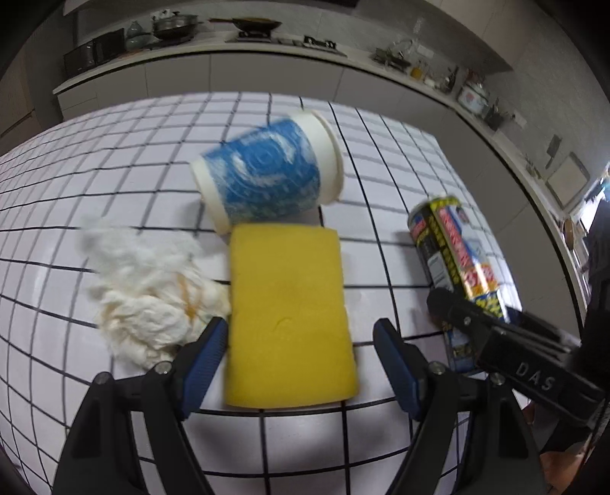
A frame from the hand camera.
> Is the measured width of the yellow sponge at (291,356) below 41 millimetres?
Nope
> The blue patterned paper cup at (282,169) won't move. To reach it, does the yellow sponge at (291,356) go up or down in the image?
Up
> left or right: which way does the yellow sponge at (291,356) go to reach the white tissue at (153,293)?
Left
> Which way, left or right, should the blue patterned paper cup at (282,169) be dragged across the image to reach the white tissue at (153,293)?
Left
